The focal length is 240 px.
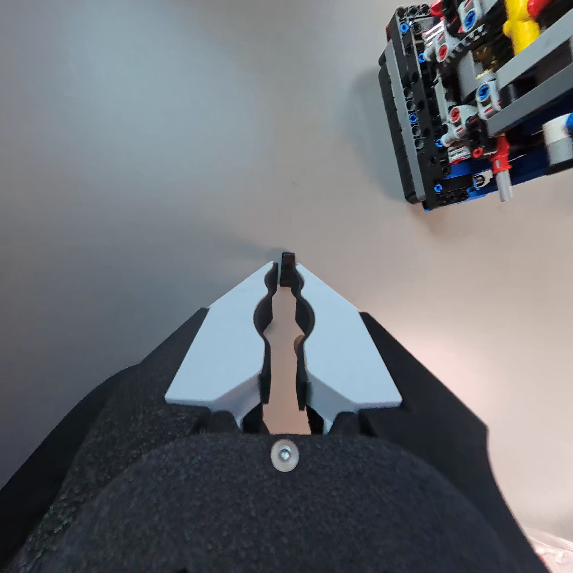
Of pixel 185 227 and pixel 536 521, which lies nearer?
pixel 185 227

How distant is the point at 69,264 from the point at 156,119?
3.94 inches

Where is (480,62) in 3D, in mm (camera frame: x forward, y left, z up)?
(119, -96, 111)

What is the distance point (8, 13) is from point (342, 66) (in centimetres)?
19.3

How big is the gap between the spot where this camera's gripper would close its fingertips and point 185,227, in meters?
0.07

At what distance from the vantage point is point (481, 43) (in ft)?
0.37

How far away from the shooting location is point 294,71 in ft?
0.53

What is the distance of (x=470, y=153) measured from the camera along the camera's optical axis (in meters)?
0.14

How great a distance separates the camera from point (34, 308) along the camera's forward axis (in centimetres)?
13.6

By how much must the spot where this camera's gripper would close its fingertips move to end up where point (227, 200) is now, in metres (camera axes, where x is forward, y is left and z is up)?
(0.004, 0.038, 0.041)

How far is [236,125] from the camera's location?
15.6cm

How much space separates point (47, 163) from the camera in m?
0.14

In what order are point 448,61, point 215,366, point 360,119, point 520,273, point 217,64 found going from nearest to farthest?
1. point 215,366
2. point 448,61
3. point 217,64
4. point 360,119
5. point 520,273

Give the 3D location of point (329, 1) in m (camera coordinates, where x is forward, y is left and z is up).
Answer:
(0.166, -0.030, 0.197)

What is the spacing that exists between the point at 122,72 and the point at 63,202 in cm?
8.4

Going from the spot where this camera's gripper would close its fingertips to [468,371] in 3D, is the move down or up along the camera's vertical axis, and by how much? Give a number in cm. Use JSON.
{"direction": "down", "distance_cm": 8.4}

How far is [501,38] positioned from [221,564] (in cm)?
19.4

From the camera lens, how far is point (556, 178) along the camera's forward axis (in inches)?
8.32

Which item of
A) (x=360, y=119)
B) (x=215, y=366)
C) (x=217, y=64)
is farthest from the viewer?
(x=360, y=119)

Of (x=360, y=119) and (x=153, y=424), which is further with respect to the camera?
(x=360, y=119)

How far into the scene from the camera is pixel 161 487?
0.147 ft

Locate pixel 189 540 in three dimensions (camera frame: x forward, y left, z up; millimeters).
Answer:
(39, 16, -41)

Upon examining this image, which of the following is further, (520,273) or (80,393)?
(520,273)

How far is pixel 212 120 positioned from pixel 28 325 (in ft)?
0.53

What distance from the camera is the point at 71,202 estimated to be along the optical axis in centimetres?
13.8

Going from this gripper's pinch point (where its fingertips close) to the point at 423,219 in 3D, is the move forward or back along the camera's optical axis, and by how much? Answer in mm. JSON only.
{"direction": "forward", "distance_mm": 34}

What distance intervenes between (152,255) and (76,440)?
10.6 centimetres
